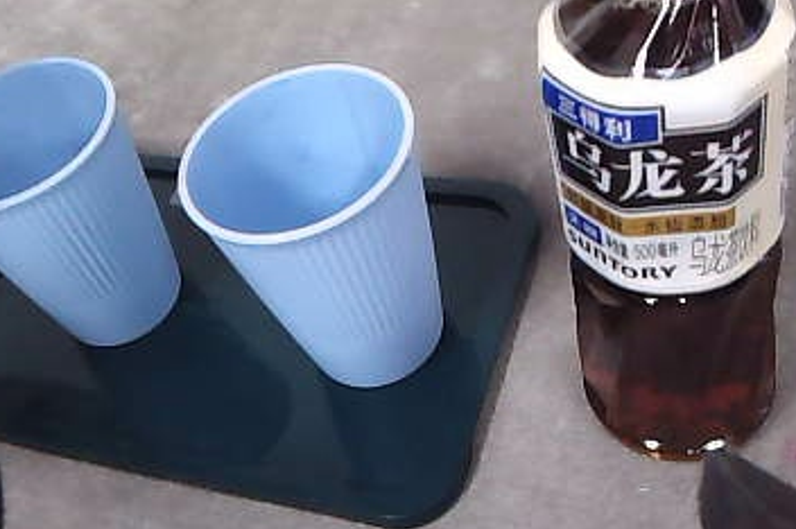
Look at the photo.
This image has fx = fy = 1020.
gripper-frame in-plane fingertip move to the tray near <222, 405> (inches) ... 2.1 left / 5.5 down
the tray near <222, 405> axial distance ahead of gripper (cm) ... 25.8
